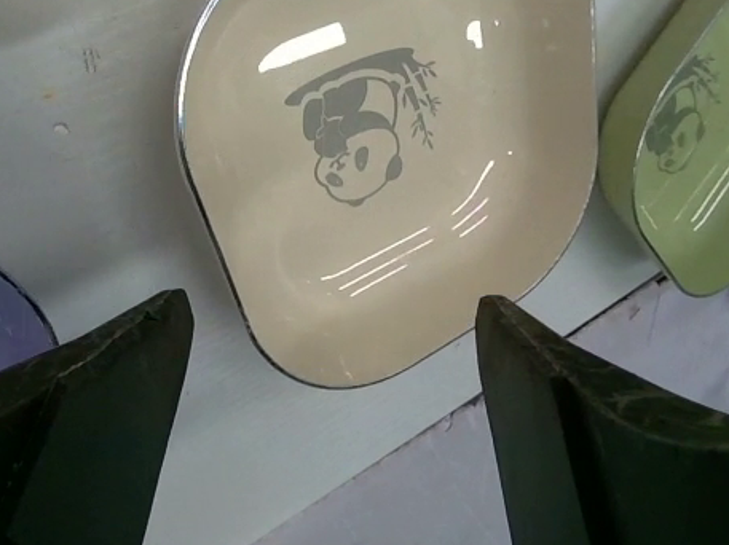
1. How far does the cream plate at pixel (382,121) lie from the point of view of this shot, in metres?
Roughly 0.217 m.
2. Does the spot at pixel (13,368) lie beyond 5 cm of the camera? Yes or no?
Yes.
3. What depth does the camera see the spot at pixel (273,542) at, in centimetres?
Roughly 27.6 cm.
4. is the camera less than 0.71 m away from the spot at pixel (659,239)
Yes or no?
Yes.
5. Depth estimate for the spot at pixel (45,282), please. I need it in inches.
Roughly 7.1 in.
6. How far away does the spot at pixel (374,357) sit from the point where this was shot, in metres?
Roughly 0.220 m.
